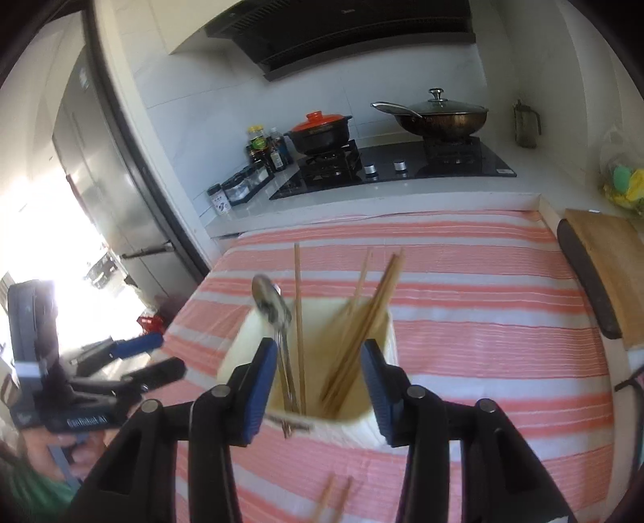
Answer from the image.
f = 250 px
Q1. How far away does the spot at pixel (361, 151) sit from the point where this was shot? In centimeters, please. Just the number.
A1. 90.4

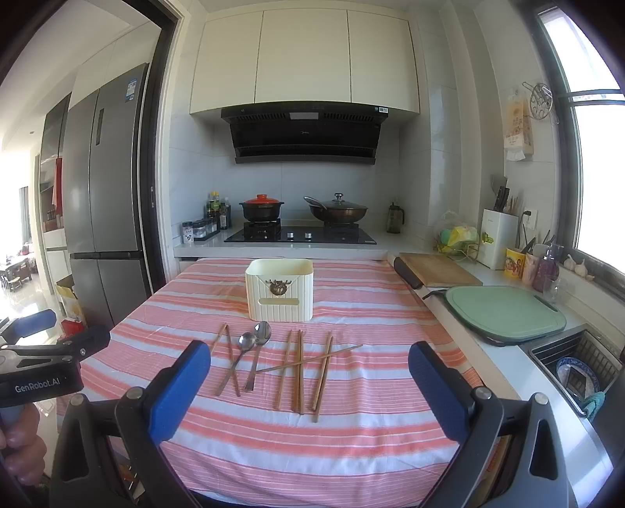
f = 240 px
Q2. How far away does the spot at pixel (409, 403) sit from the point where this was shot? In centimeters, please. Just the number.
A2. 33.3

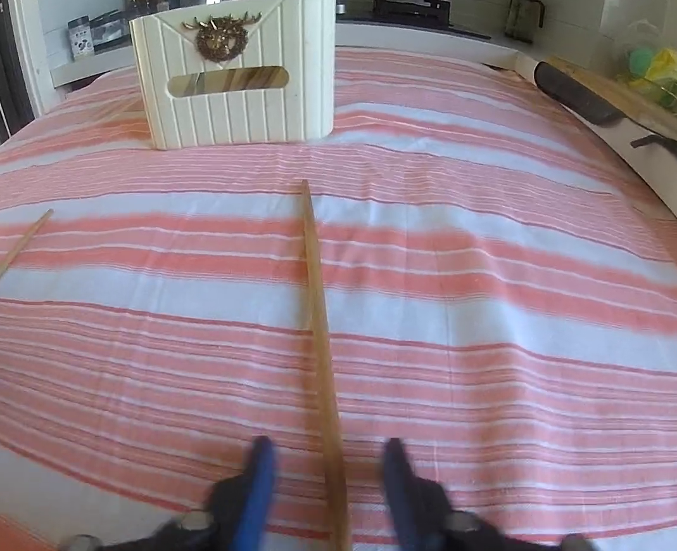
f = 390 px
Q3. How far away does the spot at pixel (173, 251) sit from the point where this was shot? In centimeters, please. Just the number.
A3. 20.2

